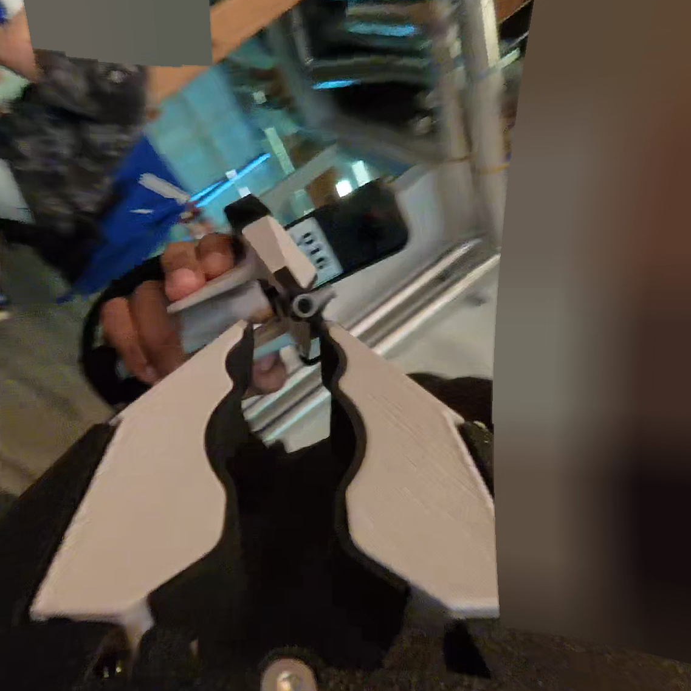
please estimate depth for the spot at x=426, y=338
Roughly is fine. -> The depth is 3.2 m.
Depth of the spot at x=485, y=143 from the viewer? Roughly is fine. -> 2.7 m from the camera.
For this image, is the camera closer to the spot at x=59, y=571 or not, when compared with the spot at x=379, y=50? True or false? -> True
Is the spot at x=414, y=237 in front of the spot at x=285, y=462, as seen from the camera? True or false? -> False
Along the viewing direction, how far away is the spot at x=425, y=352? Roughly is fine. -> 3.1 m or so.
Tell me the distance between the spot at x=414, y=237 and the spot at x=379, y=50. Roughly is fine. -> Estimated: 1.3 m.
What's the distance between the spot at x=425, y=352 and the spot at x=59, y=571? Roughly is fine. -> Around 3.1 m.
